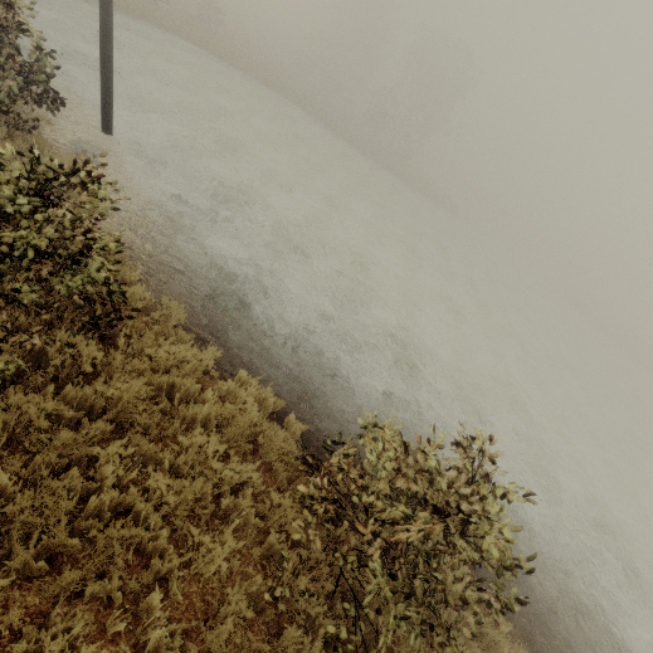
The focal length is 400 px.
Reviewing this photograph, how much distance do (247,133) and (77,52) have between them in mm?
7236

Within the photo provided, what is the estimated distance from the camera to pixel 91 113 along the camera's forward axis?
11.1 metres

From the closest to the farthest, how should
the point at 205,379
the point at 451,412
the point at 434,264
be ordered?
the point at 205,379, the point at 451,412, the point at 434,264

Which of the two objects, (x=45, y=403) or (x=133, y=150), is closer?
(x=45, y=403)

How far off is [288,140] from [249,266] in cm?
1744

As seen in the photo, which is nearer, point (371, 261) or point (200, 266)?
point (200, 266)

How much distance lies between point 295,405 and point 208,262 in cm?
395

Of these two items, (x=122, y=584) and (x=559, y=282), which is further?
(x=559, y=282)

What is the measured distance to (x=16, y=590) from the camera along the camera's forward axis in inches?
136

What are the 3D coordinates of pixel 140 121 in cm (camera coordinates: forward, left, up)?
(1286, 575, 639)

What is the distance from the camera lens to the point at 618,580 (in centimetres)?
884

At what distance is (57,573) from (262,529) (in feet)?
6.80

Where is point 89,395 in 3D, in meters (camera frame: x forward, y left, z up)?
(4.68, 2.64, -0.77)

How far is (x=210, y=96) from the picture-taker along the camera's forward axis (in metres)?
21.1

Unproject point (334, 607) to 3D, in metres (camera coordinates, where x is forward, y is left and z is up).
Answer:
(4.58, -0.10, -3.18)

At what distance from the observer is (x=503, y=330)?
21121mm

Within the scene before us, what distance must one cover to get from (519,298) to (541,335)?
5.83 meters

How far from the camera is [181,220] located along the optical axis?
31.7 feet

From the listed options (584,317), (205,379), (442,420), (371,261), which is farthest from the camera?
(584,317)

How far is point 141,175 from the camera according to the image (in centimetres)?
1019
